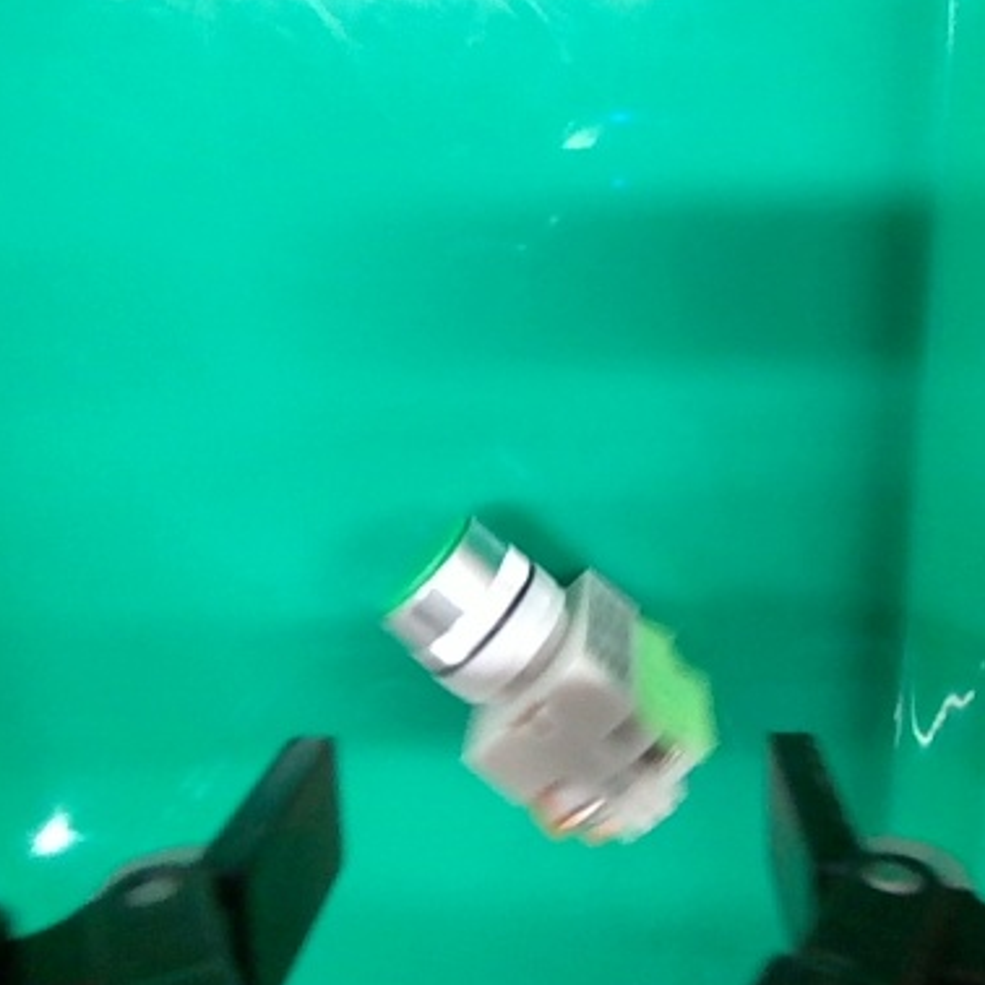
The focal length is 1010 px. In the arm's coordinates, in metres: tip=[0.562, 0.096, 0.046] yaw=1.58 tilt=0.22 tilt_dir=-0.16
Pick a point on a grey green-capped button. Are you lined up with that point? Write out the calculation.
Grey green-capped button: pixel (545, 678)
Spot straight below the gripper: (563, 758)
Gap right in the picture ≈ -0.003 m
Gap up in the picture ≈ 0.014 m
Picture right, in the arm's axes = (cos(yaw), sin(yaw)) = (cos(1.58), sin(1.58)) = (-0.009, 1.000)
Picture up, in the arm's axes = (-sin(yaw), cos(yaw)) = (-1.000, -0.009)
Move = gap right · picture right + gap up · picture up = -0.003 · (-0.009, 1.000) + 0.014 · (-1.000, -0.009) = (-0.014, -0.003) m
Target = tip + move = (0.562, 0.096) + (-0.014, -0.003) = (0.548, 0.093) m
Distance to move = √((-0.014)² + (-0.003)²) = 0.014 m
Lined up (within 0.02 m)? 0.014 < 0.02, so yes
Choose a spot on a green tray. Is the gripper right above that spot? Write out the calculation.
Green tray: pixel (92, 381)
Spot straight below the gripper: (563, 758)
Gap right in the picture ≈ -0.093 m
Gap up in the picture ≈ 0.062 m
Picture right, in the arm's axes = (cos(yaw), sin(yaw)) = (cos(1.58), sin(1.58)) = (-0.009, 1.000)
Picture up, in the arm's axes = (-sin(yaw), cos(yaw)) = (-1.000, -0.009)
Move = gap right · picture right + gap up · picture up = -0.093 · (-0.009, 1.000) + 0.062 · (-1.000, -0.009) = (-0.061, -0.094) m
Target = tip + move = (0.562, 0.096) + (-0.061, -0.094) = (0.501, 0.002) m
Distance to move = √((-0.061)² + (-0.094)²) = 0.112 m
Lined up (within 0.02 m)? 0.112 ≥ 0.02, so no
